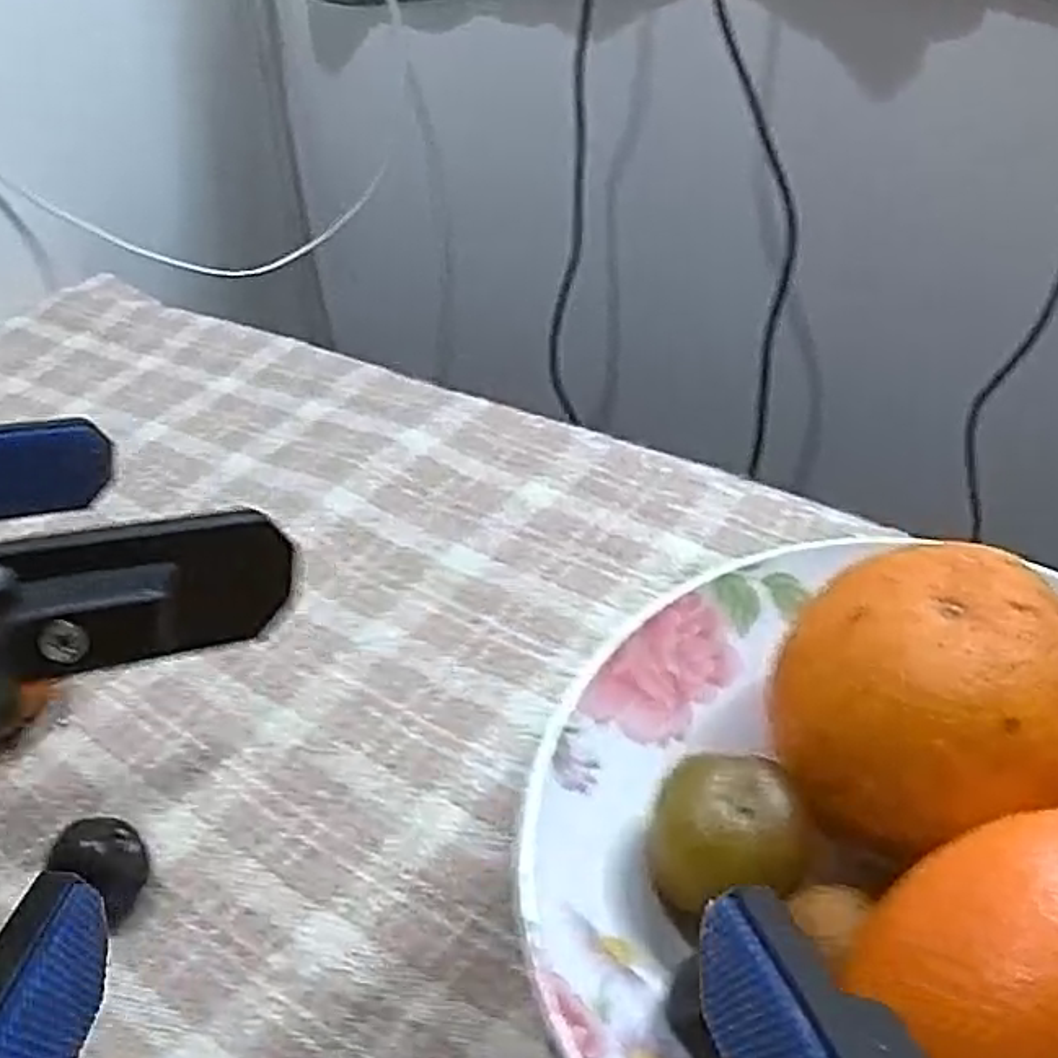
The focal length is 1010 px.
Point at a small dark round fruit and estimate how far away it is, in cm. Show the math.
Pixel: (101, 853)
Endpoints: (69, 826), (140, 895)
Span in pixels = √((140 − 69)² + (895 − 826)²) = 99 px
True span ≈ 2.2 cm
Distance = focal length × true span / span in pixels = 1010 × 2.2 / 99 = 22.4 cm
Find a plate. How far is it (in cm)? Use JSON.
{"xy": [680, 683], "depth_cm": 21.7}
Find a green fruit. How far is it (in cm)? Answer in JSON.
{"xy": [726, 824], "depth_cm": 17.5}
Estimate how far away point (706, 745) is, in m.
0.213
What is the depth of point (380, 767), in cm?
24.4
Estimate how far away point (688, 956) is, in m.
0.184
